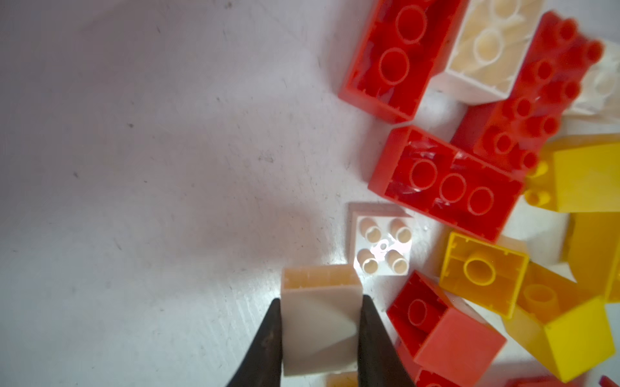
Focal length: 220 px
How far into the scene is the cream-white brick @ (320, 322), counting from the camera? 0.083 metres
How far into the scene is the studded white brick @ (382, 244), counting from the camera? 0.116 metres
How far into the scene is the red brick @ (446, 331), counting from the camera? 0.104 metres
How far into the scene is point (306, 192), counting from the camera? 0.117 metres
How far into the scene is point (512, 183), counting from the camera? 0.103 metres
